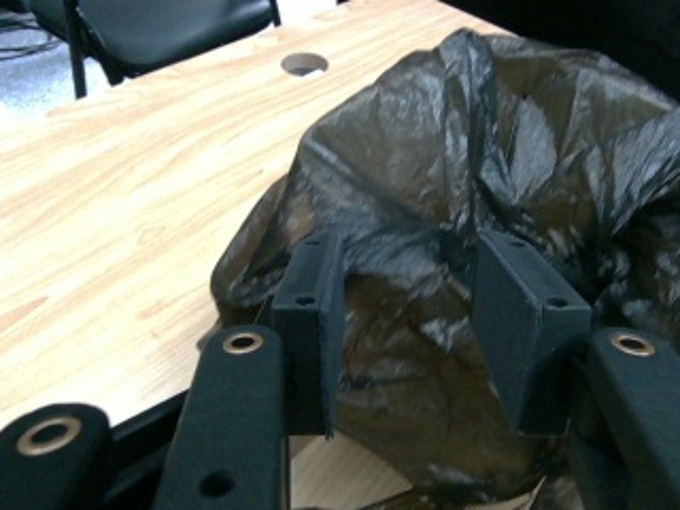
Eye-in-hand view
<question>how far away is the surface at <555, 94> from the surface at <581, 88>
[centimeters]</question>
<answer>~1.2 centimeters.</answer>
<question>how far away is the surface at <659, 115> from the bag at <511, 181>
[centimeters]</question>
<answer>~6.9 centimeters.</answer>
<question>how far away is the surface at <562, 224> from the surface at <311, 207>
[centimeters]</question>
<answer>~12.0 centimeters.</answer>
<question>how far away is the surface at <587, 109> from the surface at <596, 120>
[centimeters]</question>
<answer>~0.7 centimeters.</answer>
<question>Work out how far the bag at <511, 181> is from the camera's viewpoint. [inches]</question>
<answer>~8.4 inches.</answer>
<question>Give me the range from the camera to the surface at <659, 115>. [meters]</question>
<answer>~0.194 meters.</answer>
